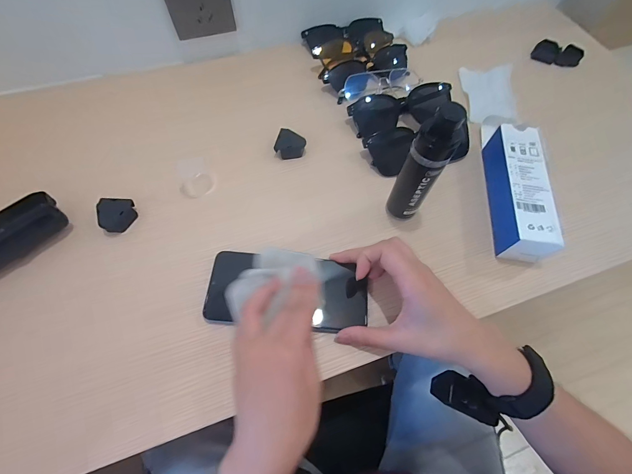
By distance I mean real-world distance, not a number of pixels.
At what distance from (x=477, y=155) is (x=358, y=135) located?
16.1 centimetres

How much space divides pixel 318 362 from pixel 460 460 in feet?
1.160

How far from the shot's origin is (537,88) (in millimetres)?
501

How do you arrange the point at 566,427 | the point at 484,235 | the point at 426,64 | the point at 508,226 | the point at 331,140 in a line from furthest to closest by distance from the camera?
the point at 426,64 > the point at 331,140 > the point at 484,235 > the point at 508,226 > the point at 566,427

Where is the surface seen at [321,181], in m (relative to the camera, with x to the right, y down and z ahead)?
(0.008, -0.078, 0.414)

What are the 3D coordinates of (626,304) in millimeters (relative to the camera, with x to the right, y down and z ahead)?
(1449, 315, 1347)

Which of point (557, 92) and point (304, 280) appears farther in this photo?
point (557, 92)

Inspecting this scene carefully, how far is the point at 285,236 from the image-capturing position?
0.422 metres

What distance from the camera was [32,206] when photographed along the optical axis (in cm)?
32.2

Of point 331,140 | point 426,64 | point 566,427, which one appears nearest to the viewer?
point 566,427

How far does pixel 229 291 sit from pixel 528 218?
31.0cm

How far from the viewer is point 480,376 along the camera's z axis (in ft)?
0.857

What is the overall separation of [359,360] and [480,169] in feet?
0.965

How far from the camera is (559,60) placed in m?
0.485

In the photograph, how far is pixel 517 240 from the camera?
0.964 feet

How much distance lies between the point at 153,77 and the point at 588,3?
848mm

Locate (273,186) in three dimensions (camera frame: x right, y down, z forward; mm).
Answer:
(-60, -71, 419)

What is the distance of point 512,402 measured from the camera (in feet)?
0.828

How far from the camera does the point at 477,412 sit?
0.284 metres

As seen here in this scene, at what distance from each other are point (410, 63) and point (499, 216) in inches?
12.37

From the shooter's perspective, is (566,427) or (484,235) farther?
(484,235)

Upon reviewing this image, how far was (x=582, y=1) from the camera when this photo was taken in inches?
24.06

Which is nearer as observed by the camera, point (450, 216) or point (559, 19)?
point (450, 216)
